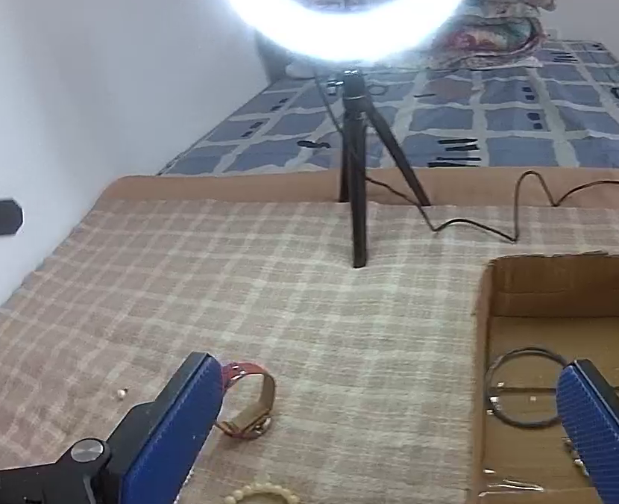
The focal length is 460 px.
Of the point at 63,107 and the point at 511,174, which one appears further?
the point at 63,107

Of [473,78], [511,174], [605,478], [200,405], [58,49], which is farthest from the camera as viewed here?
[473,78]

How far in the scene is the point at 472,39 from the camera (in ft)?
3.36

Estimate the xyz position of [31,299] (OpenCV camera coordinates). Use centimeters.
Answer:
(-39.0, 6.8, 55.4)

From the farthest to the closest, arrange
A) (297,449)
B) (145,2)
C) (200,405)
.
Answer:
(145,2), (297,449), (200,405)

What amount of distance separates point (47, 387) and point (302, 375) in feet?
0.92

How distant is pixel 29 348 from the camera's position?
0.47 metres

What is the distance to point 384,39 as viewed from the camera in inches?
15.40

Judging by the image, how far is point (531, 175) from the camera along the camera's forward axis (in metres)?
0.56

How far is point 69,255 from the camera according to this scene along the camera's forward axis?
62.8 centimetres

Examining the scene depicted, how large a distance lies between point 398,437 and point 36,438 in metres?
0.34

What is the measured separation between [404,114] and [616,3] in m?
1.06

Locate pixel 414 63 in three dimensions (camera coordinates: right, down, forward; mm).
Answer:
(264, -494, 1114)

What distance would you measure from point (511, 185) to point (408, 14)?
28.1 cm

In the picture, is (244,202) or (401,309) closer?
(401,309)

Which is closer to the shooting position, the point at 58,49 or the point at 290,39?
the point at 290,39

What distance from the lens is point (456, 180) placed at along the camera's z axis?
0.58 meters

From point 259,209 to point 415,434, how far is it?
15.49 inches

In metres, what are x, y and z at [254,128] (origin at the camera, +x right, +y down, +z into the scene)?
(-0.123, -0.263, 0.969)

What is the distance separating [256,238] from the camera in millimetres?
568

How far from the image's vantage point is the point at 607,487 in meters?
0.07

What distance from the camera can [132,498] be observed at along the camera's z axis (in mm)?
70

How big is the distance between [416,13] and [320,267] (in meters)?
0.28
